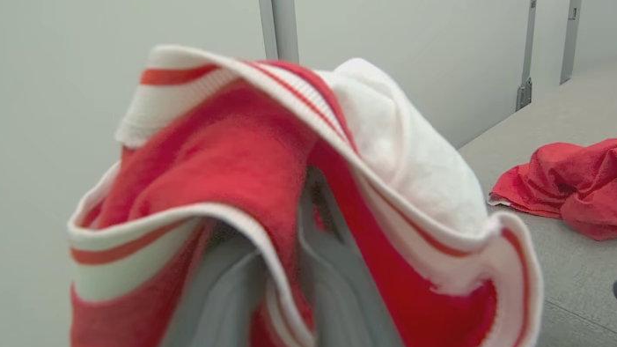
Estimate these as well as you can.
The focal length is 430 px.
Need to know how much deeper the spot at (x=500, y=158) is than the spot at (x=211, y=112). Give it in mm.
Roughly 585 mm.

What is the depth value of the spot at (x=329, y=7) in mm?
779 mm.

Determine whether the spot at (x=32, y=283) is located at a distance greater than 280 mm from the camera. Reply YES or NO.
YES.

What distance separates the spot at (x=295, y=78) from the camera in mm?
90 mm, roughly.

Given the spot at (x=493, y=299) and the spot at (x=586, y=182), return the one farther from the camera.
The more distant is the spot at (x=586, y=182).

